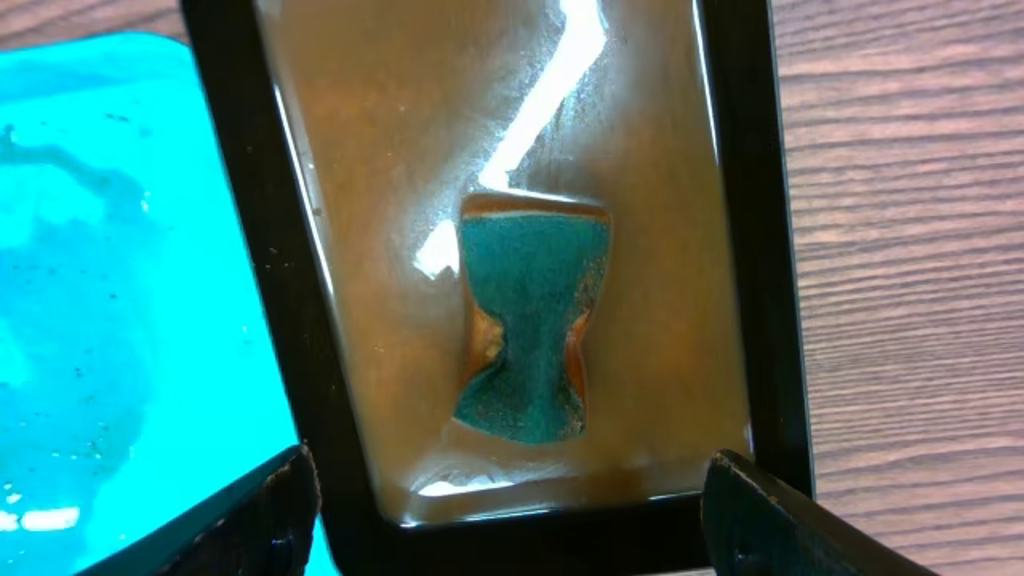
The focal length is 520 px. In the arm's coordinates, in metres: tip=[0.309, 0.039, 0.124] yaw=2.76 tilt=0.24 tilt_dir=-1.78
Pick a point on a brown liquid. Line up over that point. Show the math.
Brown liquid: pixel (407, 72)
Where the gripper would land: (519, 323)
Gap right in the image ≈ -0.046 m
Gap up in the image ≈ 0.096 m
Image right, in the arm's axes = (cos(yaw), sin(yaw)) = (cos(2.76), sin(2.76)) = (-0.928, 0.372)
Image up, in the arm's axes = (-sin(yaw), cos(yaw)) = (-0.372, -0.928)
Move = gap right * image right + gap up * image up = -0.046 * (-0.928, 0.372) + 0.096 * (-0.372, -0.928) = (0.007, -0.106) m
Target = tip + move = (0.309, 0.039) + (0.007, -0.106) = (0.316, -0.067) m
Distance to move = sqrt(0.007^2 + (-0.106)^2) = 0.106 m
Lined up before moving (within 0.02 m)? 0.106 >= 0.02, so no
